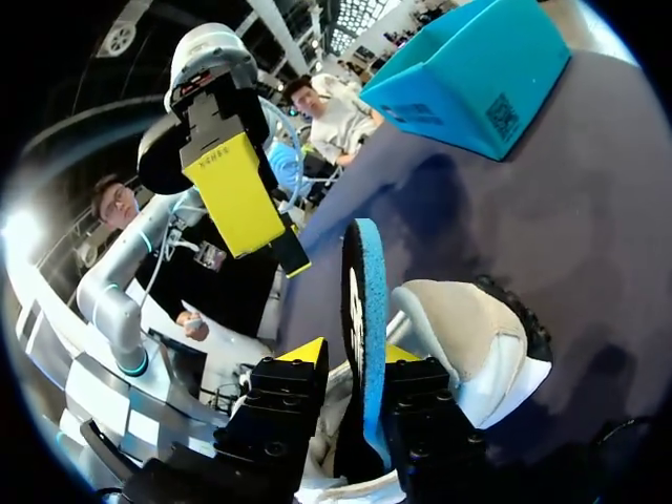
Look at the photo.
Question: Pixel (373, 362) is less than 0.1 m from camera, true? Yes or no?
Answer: Yes

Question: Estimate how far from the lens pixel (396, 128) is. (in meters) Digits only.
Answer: 0.518

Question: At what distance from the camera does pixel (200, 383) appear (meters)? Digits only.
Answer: 1.774

